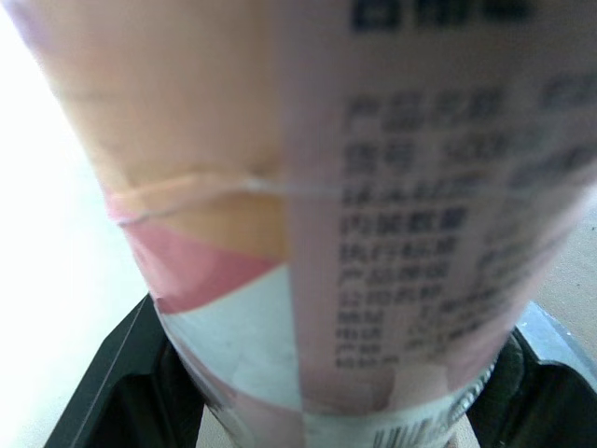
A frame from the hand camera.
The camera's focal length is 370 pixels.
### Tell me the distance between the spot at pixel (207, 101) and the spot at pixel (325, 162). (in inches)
0.6 inches

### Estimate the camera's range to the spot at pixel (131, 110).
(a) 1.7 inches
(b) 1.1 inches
a

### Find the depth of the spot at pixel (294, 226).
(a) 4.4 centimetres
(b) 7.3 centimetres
a

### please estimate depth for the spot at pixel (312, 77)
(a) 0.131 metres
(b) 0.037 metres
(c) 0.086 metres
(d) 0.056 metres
b

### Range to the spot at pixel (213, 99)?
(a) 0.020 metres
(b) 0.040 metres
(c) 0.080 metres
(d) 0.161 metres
b

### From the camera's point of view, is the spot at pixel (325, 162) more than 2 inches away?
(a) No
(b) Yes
a

